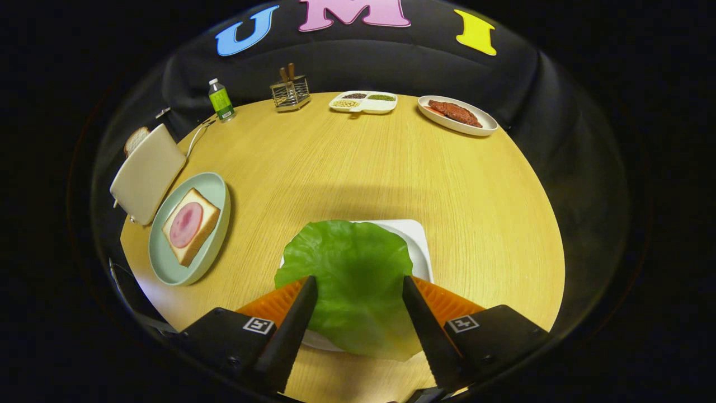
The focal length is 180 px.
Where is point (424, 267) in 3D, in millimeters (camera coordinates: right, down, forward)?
(59, 64, 160)

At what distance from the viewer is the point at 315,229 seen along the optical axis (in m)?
0.17

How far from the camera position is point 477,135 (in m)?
0.32

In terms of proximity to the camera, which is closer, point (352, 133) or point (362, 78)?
point (352, 133)

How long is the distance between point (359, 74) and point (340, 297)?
2.230ft

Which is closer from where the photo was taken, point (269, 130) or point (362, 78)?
point (269, 130)

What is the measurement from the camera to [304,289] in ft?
0.40

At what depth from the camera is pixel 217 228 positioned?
0.539 feet

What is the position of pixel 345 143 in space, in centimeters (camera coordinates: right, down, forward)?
(-3.1, -13.0, 29.7)

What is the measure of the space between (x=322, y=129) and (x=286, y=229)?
251 mm

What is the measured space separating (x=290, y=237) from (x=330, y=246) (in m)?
0.06

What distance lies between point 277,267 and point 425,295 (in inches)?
5.89

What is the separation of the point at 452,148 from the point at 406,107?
0.716 feet

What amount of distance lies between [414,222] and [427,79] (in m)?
0.60

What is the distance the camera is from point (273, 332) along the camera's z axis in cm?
6.3

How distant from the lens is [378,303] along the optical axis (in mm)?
133

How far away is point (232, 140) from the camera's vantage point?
34.3 cm

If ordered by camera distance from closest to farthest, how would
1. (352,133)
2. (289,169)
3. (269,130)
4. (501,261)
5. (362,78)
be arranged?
(501,261)
(289,169)
(352,133)
(269,130)
(362,78)

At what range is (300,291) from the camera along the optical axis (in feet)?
0.39

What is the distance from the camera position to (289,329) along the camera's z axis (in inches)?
2.85

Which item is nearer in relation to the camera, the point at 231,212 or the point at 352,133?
the point at 231,212

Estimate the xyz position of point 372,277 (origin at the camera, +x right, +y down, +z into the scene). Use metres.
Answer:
(0.008, 0.066, 0.146)

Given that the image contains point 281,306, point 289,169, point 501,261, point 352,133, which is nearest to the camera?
point 281,306
